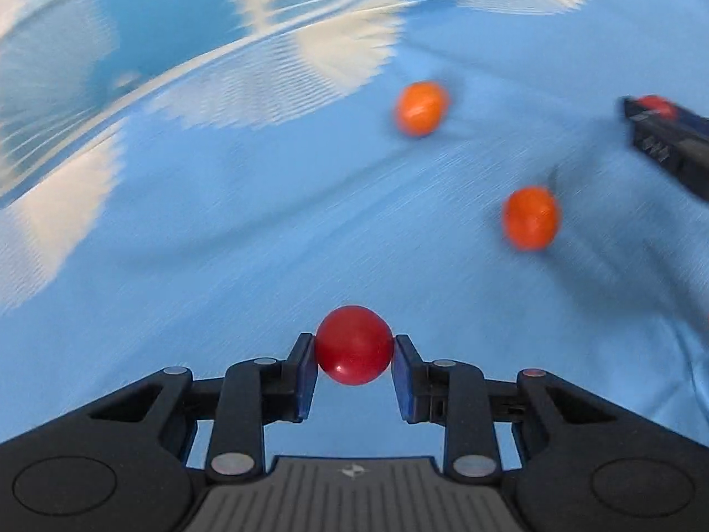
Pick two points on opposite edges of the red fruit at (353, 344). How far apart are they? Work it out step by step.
True span ≈ 2.6 cm
Endpoints: (327, 373), (380, 317)
Apparent span = √((380 - 327)² + (373 - 317)²) = 77 px
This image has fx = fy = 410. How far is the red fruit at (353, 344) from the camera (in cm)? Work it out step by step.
Depth = focal length × true span / apparent span = 410 × 2.6 / 77 = 13.8 cm
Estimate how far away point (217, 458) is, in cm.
6.1
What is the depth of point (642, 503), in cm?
4.0
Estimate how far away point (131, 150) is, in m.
0.304
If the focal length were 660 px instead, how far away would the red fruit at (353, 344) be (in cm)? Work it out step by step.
Depth = focal length × true span / apparent span = 660 × 2.6 / 77 = 22.3 cm
